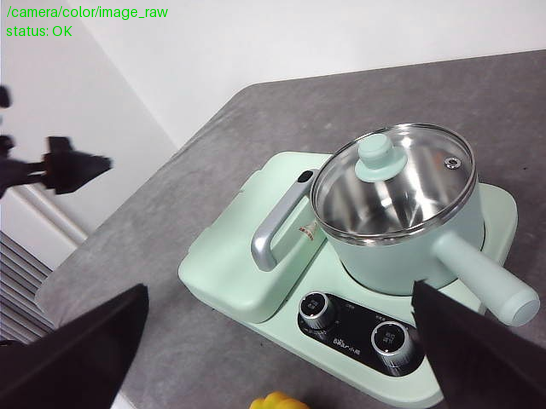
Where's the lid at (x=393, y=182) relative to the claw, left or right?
right
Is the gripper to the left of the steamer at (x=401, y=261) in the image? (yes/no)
Yes.
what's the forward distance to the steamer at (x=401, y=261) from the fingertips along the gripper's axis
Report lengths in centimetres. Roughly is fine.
Something like 19 cm.
